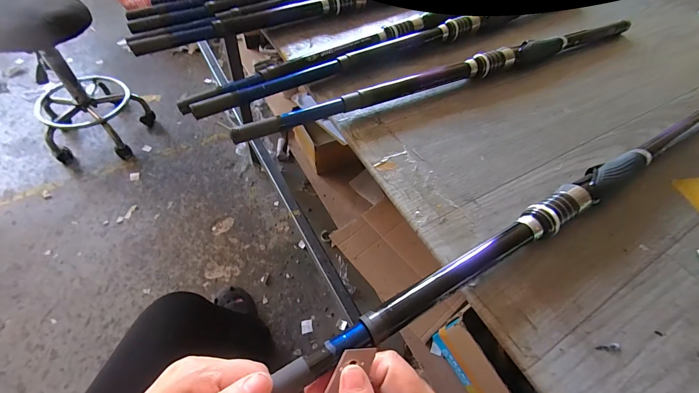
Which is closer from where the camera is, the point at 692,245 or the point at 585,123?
the point at 692,245

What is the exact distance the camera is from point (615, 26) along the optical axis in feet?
1.651

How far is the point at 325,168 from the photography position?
1.116m

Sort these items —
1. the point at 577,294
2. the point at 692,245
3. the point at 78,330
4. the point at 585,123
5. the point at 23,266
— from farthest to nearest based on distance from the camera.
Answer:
1. the point at 23,266
2. the point at 78,330
3. the point at 585,123
4. the point at 692,245
5. the point at 577,294

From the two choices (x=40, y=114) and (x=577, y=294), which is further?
(x=40, y=114)

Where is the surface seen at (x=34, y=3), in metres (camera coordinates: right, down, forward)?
(-0.948, -0.581, 0.958)

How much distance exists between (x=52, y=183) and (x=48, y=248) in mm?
280

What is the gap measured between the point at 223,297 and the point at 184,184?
0.544m

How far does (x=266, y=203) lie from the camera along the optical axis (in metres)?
1.224

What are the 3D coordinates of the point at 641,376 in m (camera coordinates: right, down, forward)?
(0.199, 0.123, 0.217)

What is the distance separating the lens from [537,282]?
0.826ft

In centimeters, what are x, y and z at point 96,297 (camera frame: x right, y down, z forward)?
(-76.8, 30.8, 96.8)

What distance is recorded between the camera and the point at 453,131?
352mm

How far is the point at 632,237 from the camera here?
0.285 meters

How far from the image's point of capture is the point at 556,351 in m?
0.222

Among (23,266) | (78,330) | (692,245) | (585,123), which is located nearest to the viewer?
(692,245)

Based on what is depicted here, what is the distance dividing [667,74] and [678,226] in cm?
31.4

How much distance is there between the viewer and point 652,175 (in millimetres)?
326

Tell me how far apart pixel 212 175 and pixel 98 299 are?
0.552 metres

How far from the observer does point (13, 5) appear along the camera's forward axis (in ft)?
3.031

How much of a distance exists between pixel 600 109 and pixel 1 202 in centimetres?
171.6

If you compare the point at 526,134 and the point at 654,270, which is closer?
the point at 654,270

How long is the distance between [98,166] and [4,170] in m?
0.309
